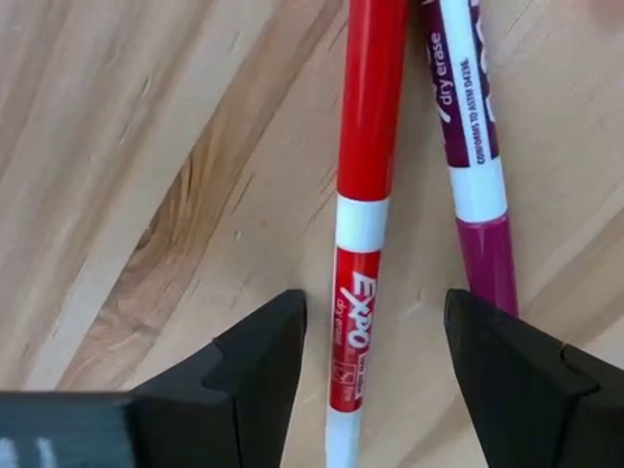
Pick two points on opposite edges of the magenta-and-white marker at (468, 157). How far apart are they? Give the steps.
True size ≈ 1.0 cm
Edge pixels: (448, 160), (499, 153)
Apparent size = √((499 - 448)² + (160 - 153)²) = 51 px
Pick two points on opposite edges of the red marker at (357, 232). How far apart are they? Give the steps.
True size ≈ 1.0 cm
Edge pixels: (335, 231), (383, 235)
Apparent size = √((383 - 335)² + (235 - 231)²) = 48 px
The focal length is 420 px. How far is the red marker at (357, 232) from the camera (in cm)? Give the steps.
Distance from the camera = focal length × true size / apparent size = 420 × 1.0 / 48 = 8.8 cm
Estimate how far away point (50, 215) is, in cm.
10.5
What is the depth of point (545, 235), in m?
0.105
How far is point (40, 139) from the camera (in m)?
0.096
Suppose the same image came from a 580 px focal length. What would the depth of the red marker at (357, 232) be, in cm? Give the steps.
Distance from the camera = focal length × true size / apparent size = 580 × 1.0 / 48 = 12.1 cm
